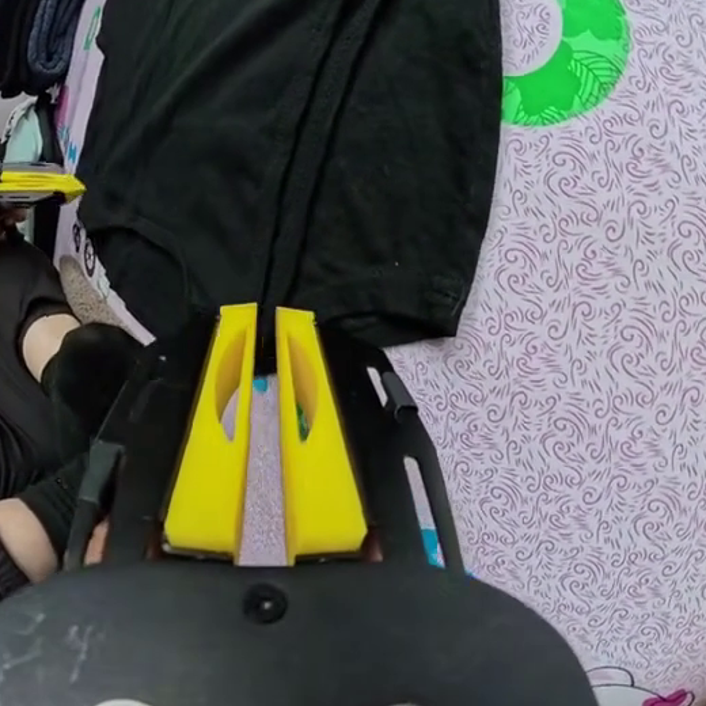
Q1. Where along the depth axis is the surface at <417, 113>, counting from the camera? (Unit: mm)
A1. 238 mm

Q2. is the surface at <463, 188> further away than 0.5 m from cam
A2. no

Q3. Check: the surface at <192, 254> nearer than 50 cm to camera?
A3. yes

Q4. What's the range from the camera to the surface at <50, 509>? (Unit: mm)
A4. 410 mm

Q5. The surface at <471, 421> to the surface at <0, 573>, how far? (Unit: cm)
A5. 55.4 cm

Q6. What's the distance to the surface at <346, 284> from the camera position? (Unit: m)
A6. 0.297 m

